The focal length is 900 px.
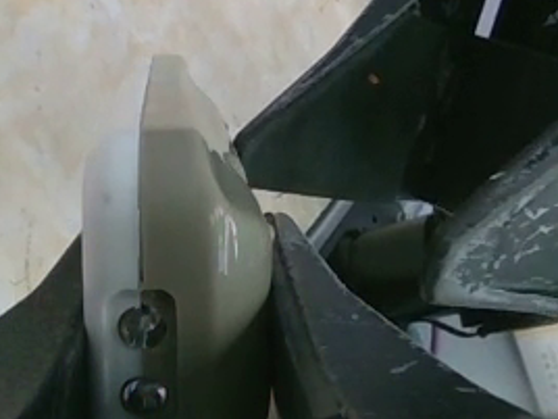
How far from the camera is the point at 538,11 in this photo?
0.828 ft

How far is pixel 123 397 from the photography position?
3.91 inches

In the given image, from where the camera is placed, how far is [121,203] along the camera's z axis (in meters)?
0.097

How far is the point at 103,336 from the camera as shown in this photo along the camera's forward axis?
0.098 metres

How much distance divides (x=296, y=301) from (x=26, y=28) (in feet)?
1.065

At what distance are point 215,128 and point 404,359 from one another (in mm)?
38

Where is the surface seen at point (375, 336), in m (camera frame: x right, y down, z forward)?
(0.010, 0.013, 0.098)

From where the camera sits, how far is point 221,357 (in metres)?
0.100

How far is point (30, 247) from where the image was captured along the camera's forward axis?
370mm

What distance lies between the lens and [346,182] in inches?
9.23

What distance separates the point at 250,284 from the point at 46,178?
0.300 m

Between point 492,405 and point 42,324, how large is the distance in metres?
0.047

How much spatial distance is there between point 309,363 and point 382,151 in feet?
0.498

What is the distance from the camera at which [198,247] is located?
97 millimetres

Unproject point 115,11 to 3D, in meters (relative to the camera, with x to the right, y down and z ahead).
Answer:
(-0.085, -0.103, 0.455)

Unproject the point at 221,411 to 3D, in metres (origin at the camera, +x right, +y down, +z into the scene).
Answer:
(-0.007, 0.022, 0.102)

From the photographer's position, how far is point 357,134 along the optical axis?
23.0 cm

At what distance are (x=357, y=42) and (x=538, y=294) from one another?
0.075m
